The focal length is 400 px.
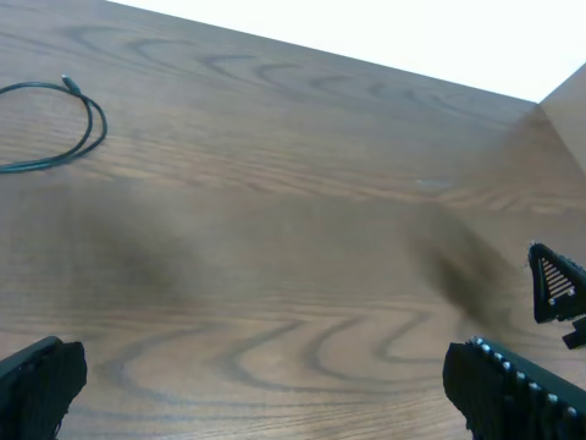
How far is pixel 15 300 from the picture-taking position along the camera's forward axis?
35.1cm

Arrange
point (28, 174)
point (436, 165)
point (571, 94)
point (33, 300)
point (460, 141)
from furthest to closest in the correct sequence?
point (571, 94) > point (460, 141) > point (436, 165) > point (28, 174) > point (33, 300)

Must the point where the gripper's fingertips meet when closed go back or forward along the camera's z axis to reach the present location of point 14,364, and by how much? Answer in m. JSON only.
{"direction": "back", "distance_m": 0.022}

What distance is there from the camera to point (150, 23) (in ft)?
2.034

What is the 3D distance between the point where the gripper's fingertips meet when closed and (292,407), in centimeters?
35.2

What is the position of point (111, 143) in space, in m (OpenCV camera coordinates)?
(-0.226, -0.095, 0.479)

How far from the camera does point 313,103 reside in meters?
0.680

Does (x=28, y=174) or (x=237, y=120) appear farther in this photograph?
(x=237, y=120)

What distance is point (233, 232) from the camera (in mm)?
486

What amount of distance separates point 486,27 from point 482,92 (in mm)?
174

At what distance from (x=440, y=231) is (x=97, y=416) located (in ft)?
1.741

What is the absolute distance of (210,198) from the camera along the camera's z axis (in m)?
0.497

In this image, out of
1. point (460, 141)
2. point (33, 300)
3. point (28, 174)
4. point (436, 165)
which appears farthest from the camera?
point (460, 141)

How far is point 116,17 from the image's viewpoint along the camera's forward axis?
59.7 cm

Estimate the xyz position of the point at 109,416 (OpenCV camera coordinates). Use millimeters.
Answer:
(-162, 173, 337)

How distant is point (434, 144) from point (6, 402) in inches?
30.81

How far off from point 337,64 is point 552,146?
0.568 m

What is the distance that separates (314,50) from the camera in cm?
76.8

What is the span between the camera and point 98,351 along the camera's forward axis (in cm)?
35.9

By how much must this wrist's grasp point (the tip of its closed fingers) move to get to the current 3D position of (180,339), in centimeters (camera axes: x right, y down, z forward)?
(-10.8, 8.7, 30.1)

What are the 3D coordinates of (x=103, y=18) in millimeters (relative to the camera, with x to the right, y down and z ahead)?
(-290, -307, 583)

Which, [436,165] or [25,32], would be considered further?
[436,165]

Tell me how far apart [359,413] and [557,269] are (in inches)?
9.86

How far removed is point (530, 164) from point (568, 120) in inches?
9.24

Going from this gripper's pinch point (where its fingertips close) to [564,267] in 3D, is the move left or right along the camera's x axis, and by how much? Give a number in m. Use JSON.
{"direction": "right", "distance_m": 0.271}

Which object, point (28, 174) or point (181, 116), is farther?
point (181, 116)

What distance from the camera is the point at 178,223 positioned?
462mm
